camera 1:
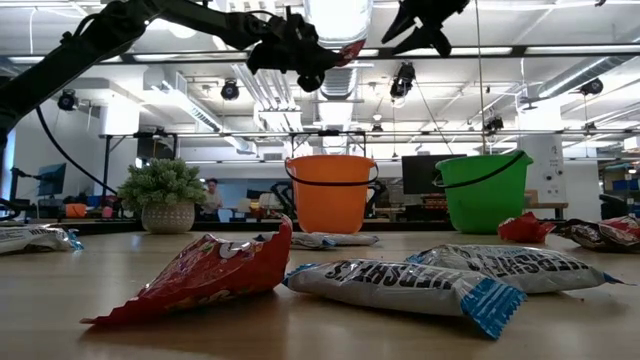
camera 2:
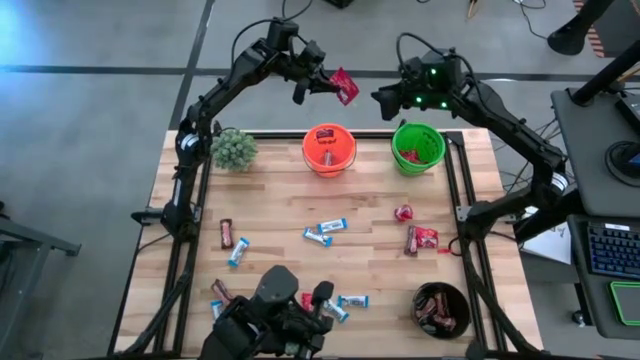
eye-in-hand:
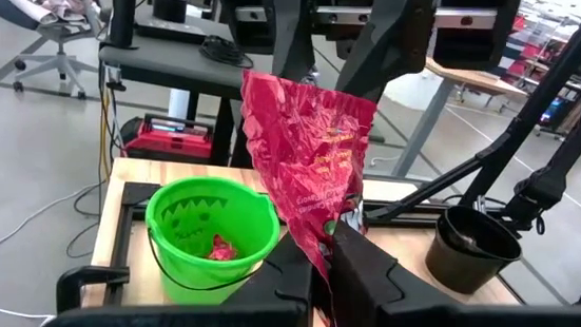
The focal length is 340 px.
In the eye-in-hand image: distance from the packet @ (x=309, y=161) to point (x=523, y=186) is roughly 102 centimeters
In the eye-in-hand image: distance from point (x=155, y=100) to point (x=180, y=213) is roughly 243 centimeters
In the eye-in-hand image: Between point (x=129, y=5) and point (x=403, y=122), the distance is 349 centimeters.
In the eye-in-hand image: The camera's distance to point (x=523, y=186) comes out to 90 centimeters.
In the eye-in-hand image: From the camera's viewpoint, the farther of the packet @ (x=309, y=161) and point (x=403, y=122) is point (x=403, y=122).
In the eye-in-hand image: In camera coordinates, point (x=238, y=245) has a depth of 52 centimeters.
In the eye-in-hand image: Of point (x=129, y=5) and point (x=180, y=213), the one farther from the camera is point (x=129, y=5).
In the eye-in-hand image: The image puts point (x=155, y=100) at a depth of 267 centimeters.
